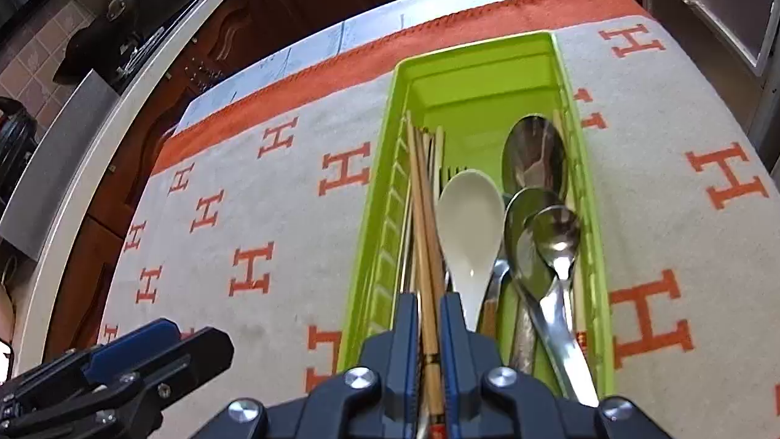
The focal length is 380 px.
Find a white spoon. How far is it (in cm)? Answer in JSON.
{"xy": [471, 202], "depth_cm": 20.4}
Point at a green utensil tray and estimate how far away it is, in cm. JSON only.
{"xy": [474, 88], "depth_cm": 27.6}
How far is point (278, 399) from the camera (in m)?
0.206
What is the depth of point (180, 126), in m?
0.522
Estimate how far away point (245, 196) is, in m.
0.330
